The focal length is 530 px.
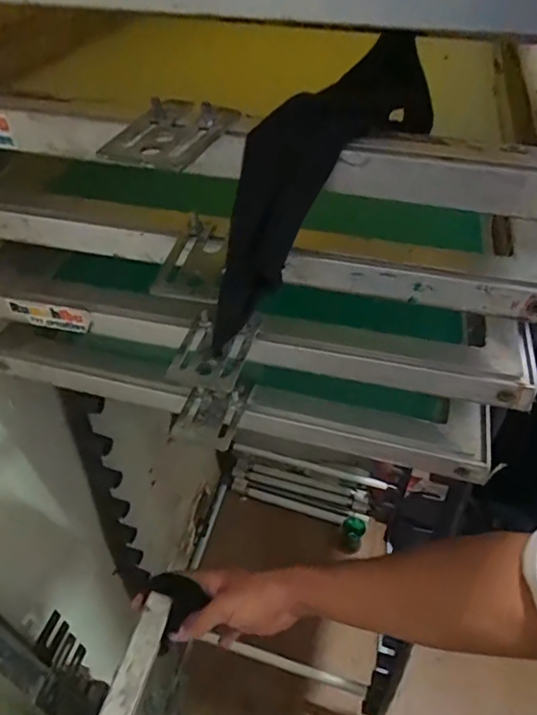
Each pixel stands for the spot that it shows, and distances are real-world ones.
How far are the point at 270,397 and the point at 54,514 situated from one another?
1.474 feet

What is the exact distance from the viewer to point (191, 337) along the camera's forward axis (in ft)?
1.339

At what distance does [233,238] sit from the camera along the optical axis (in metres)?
0.309

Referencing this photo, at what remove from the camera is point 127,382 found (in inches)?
19.19

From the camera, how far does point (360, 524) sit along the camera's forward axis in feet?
4.930

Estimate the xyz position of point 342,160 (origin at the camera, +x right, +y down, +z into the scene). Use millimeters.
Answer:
(40, -107, 288)

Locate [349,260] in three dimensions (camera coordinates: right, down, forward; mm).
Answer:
(53, -64, 346)

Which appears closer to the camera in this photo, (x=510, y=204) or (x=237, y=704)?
(x=510, y=204)

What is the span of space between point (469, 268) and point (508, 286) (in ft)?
0.086

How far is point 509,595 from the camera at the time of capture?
386mm

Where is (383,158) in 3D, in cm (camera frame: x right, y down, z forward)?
(6.1, -10.6, 28.3)

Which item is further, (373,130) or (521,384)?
(521,384)

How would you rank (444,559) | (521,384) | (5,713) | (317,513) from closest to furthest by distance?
(521,384)
(444,559)
(5,713)
(317,513)

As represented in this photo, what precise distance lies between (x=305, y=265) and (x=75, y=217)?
0.563 feet

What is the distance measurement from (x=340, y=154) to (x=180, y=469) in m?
1.330

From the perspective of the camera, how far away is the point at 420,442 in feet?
1.420

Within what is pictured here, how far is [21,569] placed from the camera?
2.323 ft

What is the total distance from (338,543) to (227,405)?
3.984 feet

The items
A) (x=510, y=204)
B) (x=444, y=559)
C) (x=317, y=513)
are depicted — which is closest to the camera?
(x=510, y=204)

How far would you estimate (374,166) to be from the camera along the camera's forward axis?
0.285 metres

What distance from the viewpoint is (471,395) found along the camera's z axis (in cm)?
39.5

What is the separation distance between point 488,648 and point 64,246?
0.441 meters

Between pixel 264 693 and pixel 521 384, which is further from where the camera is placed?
pixel 264 693
